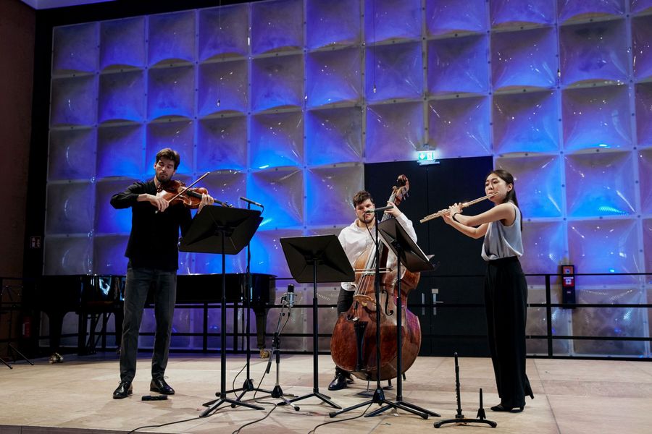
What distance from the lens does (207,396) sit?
4379 millimetres

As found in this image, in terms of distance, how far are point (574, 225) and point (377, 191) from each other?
251 centimetres

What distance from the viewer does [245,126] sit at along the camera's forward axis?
8.51 meters

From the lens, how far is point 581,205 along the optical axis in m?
7.34

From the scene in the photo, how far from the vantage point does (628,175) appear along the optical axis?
23.8ft

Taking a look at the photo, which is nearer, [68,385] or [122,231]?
[68,385]

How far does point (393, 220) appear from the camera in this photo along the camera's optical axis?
11.8 feet

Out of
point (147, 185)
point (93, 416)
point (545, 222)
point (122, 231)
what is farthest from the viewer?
point (122, 231)

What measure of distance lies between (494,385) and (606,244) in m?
3.26

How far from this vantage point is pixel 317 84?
8.30 m

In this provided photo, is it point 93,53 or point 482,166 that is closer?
point 482,166

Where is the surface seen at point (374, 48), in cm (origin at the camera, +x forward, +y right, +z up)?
(816, 67, 235)

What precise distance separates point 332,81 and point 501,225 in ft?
16.4

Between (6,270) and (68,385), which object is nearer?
(68,385)

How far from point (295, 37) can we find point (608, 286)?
5.32m

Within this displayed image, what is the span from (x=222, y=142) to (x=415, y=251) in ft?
18.0

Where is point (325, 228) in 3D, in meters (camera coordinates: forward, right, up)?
(8.08, 0.00, -0.15)

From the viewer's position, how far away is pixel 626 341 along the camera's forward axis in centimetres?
704

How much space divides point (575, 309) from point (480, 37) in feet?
12.2

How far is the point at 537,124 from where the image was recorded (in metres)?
7.57

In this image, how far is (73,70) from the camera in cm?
920

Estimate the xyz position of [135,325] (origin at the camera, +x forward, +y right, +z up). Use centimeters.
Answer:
(427, -138, -79)

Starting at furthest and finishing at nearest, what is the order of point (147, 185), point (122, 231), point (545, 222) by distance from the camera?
1. point (122, 231)
2. point (545, 222)
3. point (147, 185)
